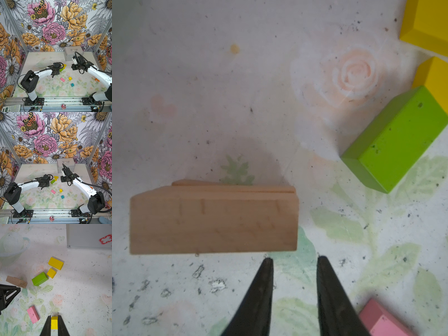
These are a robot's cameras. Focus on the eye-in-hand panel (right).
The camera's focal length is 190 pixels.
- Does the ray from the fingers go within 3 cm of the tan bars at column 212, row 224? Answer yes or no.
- No
